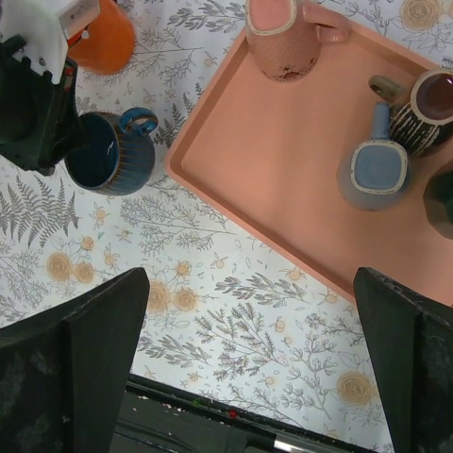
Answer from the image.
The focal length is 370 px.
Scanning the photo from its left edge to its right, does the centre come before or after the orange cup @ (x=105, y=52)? after
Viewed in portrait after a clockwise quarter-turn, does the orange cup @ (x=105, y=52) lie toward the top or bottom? top
